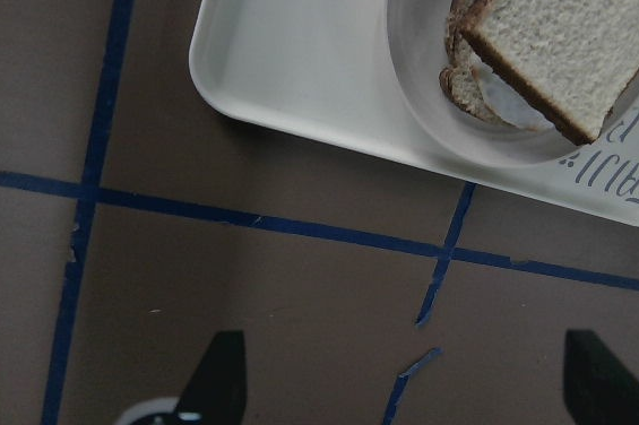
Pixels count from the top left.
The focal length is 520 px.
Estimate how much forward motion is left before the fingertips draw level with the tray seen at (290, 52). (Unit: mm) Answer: Approximately 162mm.
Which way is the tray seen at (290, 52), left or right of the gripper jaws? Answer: Left.
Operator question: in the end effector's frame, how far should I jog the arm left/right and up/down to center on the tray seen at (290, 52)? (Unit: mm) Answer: 54mm to the left, 102mm up.
